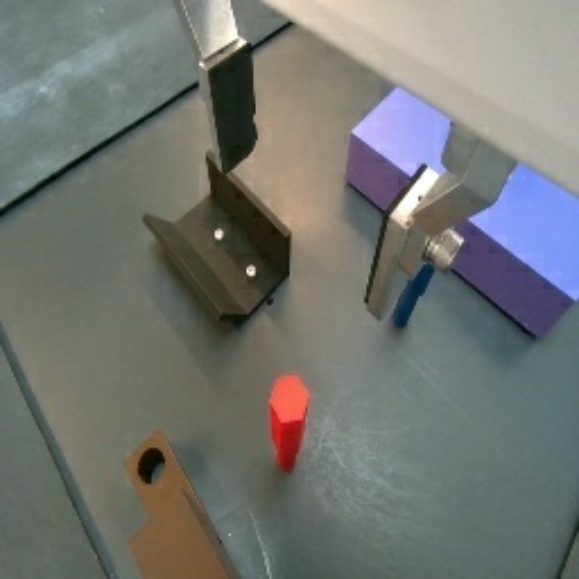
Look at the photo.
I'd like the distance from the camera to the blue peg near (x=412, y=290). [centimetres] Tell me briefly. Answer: About 29.9 centimeters from the camera.
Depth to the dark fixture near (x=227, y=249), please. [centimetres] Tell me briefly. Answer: I'd estimate 36.4 centimeters.
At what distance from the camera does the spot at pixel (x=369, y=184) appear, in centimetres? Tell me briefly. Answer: I'd estimate 38.7 centimeters.
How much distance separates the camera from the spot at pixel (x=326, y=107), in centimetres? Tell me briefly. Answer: 47.7 centimeters, roughly.
